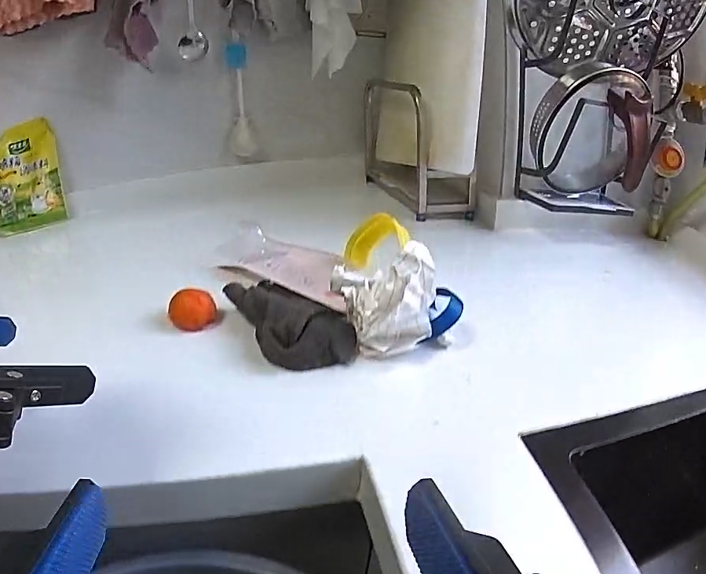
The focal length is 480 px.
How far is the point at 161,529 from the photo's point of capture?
0.24 meters

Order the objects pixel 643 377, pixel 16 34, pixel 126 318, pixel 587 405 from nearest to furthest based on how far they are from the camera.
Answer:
pixel 587 405, pixel 643 377, pixel 126 318, pixel 16 34

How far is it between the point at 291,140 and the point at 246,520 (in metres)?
0.62

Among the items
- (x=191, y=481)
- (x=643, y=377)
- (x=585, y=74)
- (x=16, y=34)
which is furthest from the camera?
(x=16, y=34)

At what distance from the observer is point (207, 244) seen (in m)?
0.53

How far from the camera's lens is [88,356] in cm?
32.1

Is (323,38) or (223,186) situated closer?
(323,38)

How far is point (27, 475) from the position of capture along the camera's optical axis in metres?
0.21

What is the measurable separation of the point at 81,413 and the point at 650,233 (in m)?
0.75

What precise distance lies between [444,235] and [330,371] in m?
0.30

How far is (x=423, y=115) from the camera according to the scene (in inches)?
21.55

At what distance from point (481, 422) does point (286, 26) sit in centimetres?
62.5

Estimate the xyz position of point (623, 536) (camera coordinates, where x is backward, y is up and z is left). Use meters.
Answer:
(-0.222, -0.131, -0.166)

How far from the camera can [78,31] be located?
572 mm

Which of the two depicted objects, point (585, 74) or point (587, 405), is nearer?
point (587, 405)

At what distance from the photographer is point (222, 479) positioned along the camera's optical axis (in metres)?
0.23

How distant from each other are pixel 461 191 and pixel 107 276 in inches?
17.39

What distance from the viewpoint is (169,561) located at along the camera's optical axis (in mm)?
240

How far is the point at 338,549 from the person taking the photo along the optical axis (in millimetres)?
295

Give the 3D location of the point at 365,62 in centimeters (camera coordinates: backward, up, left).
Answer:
(-71.4, 35.9, -3.4)

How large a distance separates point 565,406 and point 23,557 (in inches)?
11.99

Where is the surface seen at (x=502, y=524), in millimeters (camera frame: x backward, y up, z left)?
(-206, -110, -78)

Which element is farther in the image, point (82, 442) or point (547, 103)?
point (547, 103)
